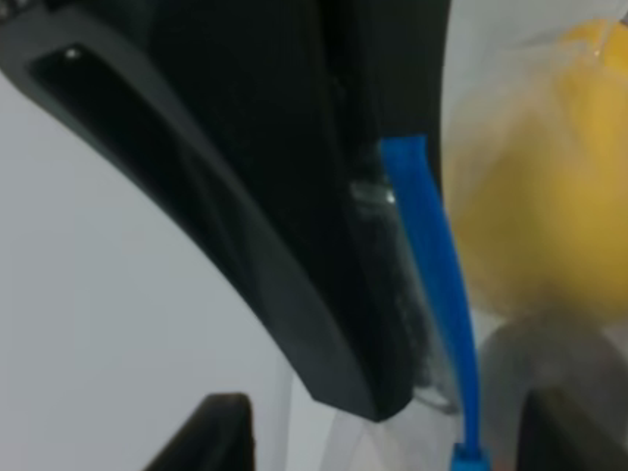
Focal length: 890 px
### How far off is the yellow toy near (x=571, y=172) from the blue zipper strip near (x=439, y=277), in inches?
~3.7 in.

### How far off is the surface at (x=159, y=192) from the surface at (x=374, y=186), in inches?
~0.9 in.

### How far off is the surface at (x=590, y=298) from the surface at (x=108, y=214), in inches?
~10.7 in.

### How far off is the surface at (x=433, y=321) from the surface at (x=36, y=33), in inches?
~2.0 in.

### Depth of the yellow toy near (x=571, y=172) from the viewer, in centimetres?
~18.1 cm.

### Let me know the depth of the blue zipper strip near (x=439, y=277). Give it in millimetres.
~97 mm.

